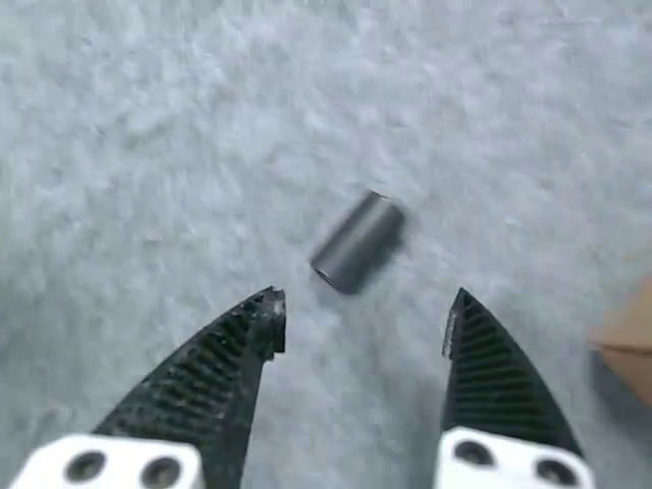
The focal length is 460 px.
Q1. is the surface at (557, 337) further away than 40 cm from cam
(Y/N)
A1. N

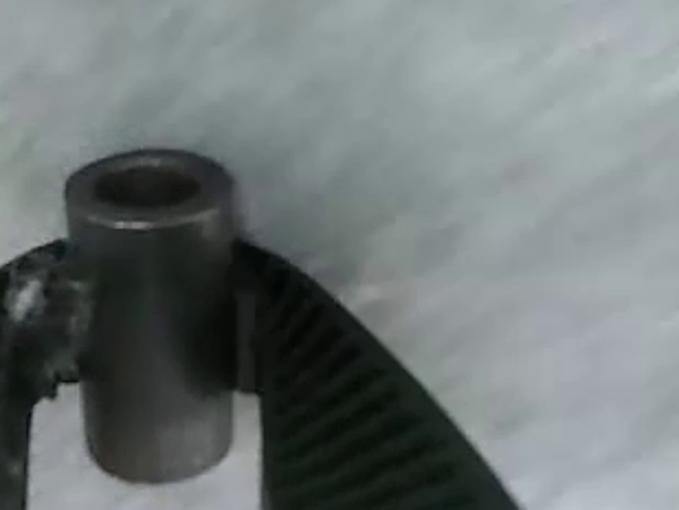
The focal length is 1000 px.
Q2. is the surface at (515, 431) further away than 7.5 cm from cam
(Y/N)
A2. Y

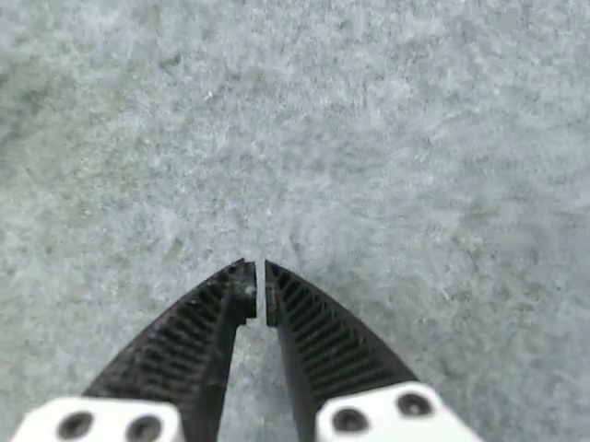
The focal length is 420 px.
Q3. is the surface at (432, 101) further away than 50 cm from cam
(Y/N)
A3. N

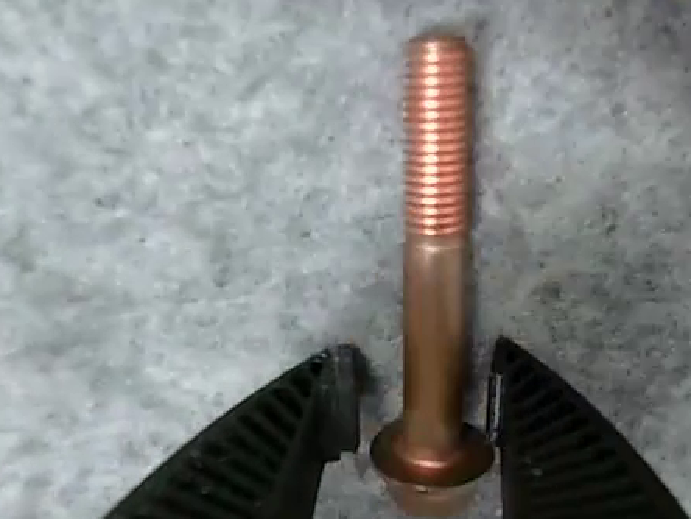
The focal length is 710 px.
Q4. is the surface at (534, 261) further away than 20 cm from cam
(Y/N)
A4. N

